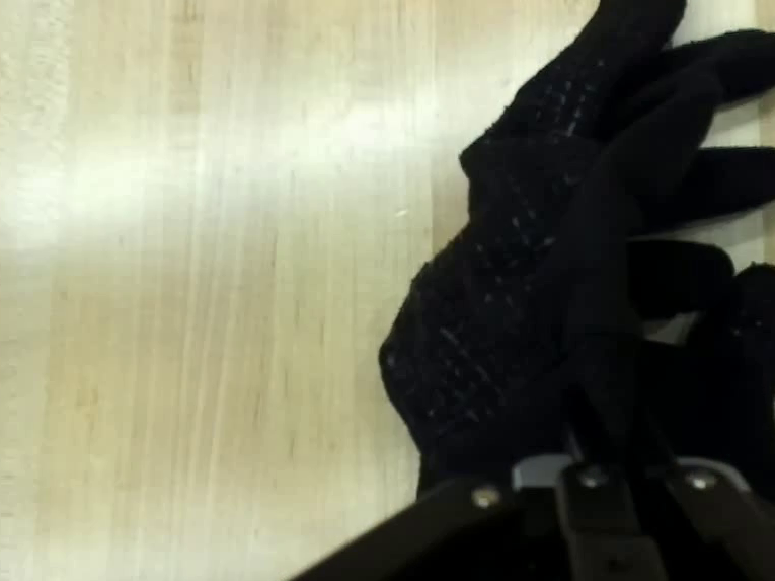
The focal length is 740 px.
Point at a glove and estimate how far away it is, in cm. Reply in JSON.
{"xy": [590, 168], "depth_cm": 19.0}
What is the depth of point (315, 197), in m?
0.251
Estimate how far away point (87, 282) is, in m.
0.256
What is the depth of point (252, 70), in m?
0.258
